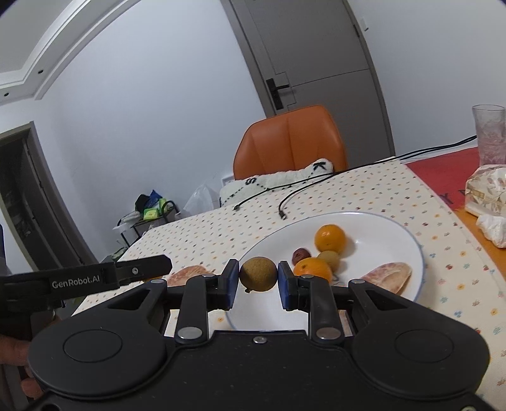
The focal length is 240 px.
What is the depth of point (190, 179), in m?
1.924
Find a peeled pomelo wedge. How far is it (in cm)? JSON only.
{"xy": [387, 276], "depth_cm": 18.9}
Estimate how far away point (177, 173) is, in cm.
191.4
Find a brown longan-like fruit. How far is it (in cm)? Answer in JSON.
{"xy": [258, 273], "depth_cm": 12.5}
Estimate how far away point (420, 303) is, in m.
0.174
